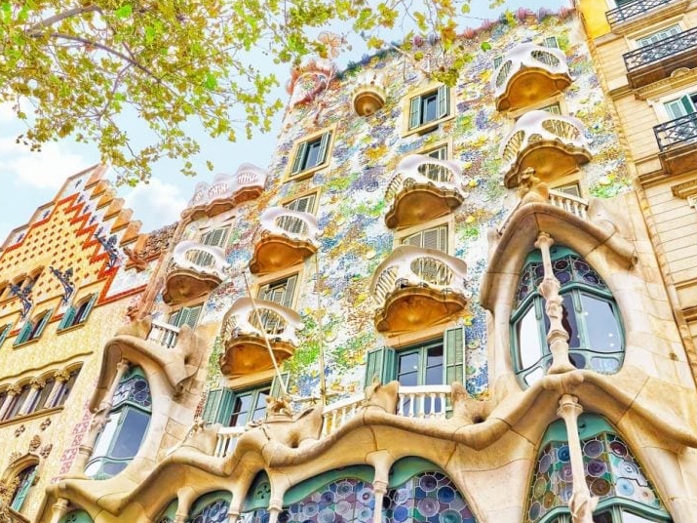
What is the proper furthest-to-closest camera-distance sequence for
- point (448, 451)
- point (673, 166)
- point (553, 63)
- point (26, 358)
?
point (26, 358)
point (553, 63)
point (673, 166)
point (448, 451)

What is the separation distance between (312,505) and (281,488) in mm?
536

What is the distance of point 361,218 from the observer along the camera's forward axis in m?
16.8

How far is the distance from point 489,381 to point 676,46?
899cm

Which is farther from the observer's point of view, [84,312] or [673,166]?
[84,312]

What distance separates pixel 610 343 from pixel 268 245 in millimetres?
9276

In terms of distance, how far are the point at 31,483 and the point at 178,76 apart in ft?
31.6

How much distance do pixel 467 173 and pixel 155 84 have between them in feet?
23.7

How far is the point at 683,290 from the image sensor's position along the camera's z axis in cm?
1054

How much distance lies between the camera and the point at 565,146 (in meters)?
13.6

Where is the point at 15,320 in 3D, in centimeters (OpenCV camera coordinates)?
(-1076, 190, 2209)

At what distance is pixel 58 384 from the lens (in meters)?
18.0

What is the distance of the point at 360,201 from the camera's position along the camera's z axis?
1740 centimetres

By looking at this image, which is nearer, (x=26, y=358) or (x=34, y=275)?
(x=26, y=358)

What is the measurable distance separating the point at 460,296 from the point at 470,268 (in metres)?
1.05

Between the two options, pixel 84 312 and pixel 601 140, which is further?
pixel 84 312

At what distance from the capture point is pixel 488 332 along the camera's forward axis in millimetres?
11731

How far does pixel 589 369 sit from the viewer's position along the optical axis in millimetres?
9007

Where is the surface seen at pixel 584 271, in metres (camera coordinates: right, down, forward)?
(3.66, 0.16, 10.56)

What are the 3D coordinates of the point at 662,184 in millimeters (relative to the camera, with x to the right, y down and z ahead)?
(5696, -1390, 12319)

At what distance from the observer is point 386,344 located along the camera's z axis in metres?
13.0

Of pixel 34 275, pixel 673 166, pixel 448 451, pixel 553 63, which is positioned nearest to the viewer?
pixel 448 451

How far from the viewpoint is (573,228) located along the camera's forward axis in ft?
35.2
